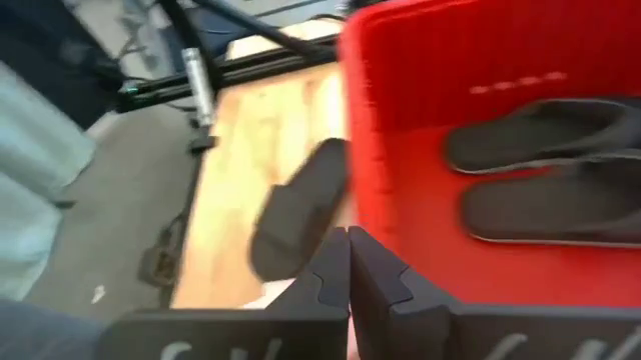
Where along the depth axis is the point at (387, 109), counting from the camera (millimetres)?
Close to 468 mm.
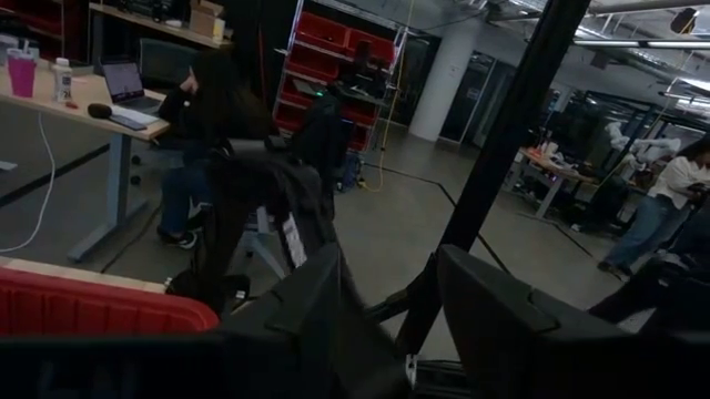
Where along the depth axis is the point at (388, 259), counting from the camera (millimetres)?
Close to 2894 mm.
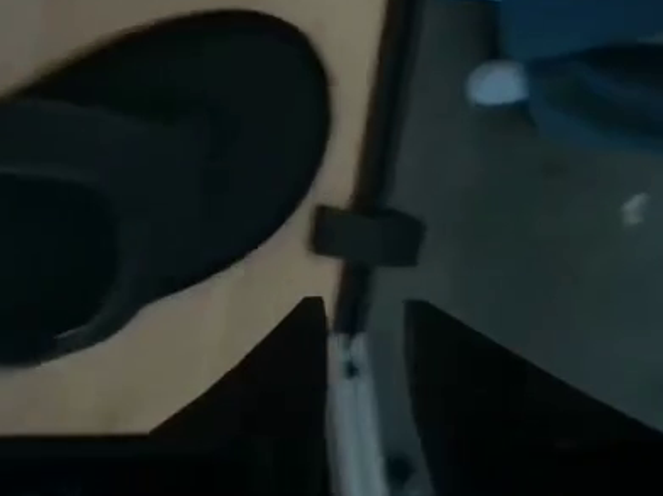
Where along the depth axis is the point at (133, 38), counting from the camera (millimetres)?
Close to 235 mm.
